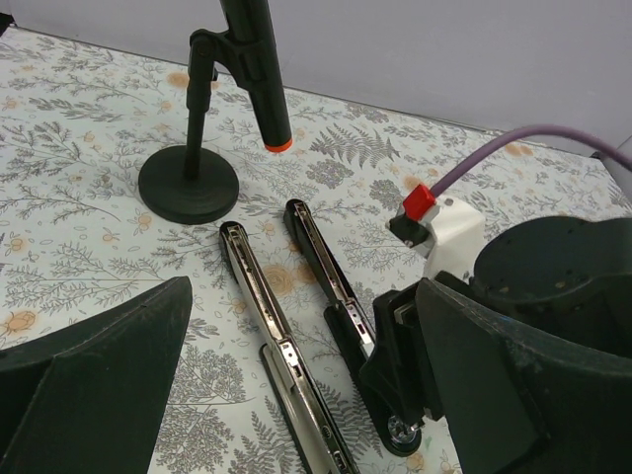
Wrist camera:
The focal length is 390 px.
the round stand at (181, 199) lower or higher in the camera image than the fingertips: higher
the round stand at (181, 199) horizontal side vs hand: left
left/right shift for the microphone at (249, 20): left by 1.8 inches
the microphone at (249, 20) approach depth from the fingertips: 9.7 inches
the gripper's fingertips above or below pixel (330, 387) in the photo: above
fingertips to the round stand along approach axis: 8.9 inches
